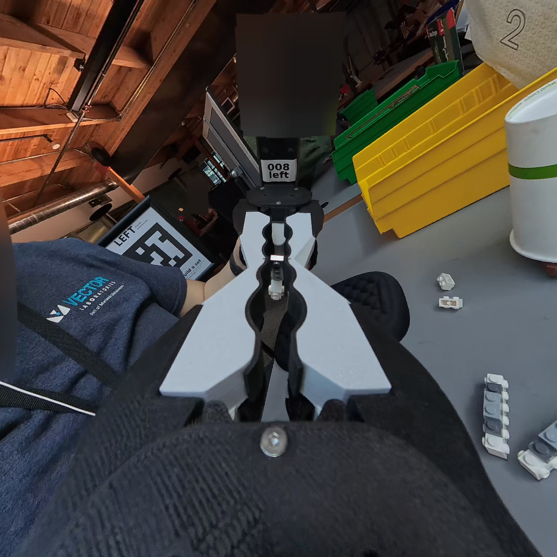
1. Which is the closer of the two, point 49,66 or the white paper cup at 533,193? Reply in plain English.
Of point 49,66 and the white paper cup at 533,193, nearest the camera position is the white paper cup at 533,193.
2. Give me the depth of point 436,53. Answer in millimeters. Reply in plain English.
The range from the camera to point 436,53 is 796 mm.
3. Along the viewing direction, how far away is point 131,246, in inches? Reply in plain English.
From the lens, point 131,246 is about 29.2 in away.
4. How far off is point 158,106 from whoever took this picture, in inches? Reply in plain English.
The camera sees point 158,106 at a depth of 177.1 in.
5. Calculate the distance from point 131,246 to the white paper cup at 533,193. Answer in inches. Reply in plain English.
Point 131,246 and the white paper cup at 533,193 are 34.2 in apart.
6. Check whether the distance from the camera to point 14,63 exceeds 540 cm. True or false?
false
